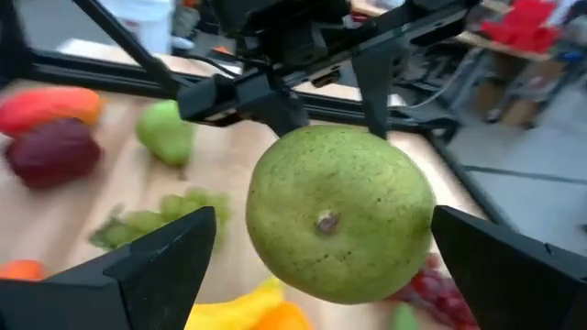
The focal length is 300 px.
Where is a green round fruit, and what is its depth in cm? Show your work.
Location: (341, 200)
Opposite edges: (254, 171), (425, 256)
Apparent size = sqrt((425 - 254)^2 + (256 - 171)^2) = 191 px
Actual size ≈ 7.7 cm
Depth = focal length * actual size / apparent size = 300 * 7.7 / 191 = 12.1 cm
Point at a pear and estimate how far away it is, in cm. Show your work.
Location: (163, 132)
Opposite edges: (145, 109), (190, 154)
Apparent size = sqrt((190 - 145)^2 + (154 - 109)^2) = 64 px
Actual size ≈ 7.8 cm
Depth = focal length * actual size / apparent size = 300 * 7.8 / 64 = 36.6 cm
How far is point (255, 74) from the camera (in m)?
0.179
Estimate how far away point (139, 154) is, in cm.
39.3
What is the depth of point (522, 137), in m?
2.993
